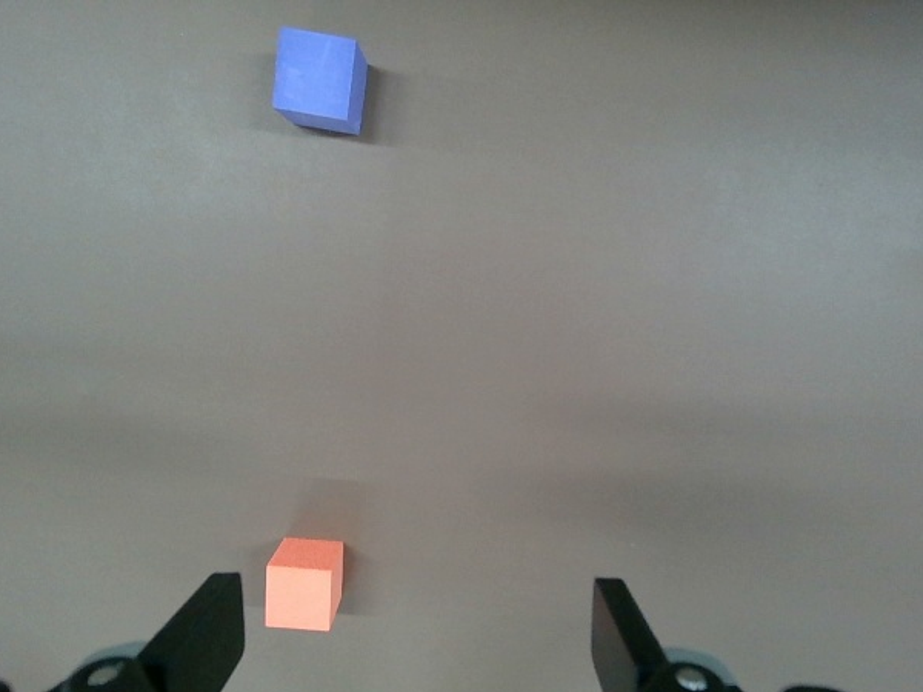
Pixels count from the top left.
The lateral and vertical move bringing the gripper in line with the purple cube @ (320, 82) is 10 cm left and 25 cm up.
The forward distance from the fingertips along the tool axis to the orange cube @ (306, 585) is 37 cm.
The gripper's remaining advance to be level with the purple cube @ (320, 82) is 33 cm.
